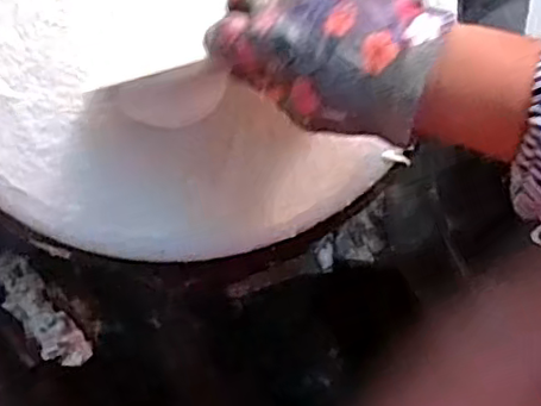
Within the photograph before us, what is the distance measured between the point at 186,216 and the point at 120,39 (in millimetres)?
122

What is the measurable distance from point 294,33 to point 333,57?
0.021 meters

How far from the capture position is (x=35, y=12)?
45.2 cm

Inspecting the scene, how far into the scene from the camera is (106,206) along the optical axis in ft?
1.441

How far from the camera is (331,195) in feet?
1.503

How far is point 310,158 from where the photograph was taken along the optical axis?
456 millimetres

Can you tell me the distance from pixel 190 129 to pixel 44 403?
0.858 meters

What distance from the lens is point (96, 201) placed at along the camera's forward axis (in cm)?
43.8

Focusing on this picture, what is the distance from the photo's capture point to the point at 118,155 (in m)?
0.442

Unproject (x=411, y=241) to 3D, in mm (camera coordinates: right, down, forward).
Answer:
(157, 41, 830)

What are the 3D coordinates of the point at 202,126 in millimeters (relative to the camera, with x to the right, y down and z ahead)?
(-43, -48, 449)

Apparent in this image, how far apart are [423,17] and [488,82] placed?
1.71 inches

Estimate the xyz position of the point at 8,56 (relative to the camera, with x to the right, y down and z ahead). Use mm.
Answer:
(-172, -96, 449)

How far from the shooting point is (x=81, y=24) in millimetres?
451

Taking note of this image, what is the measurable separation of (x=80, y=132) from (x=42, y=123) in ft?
0.087

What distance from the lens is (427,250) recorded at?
2.647ft

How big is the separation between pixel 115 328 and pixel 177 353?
0.118m

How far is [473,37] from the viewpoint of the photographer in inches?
12.91
